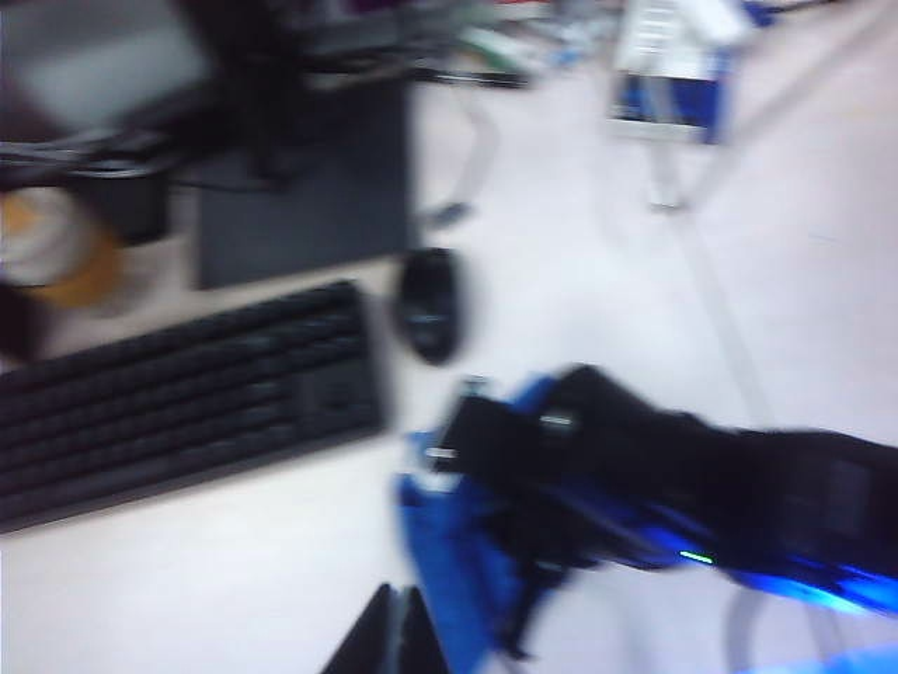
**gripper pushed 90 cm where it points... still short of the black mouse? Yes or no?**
no

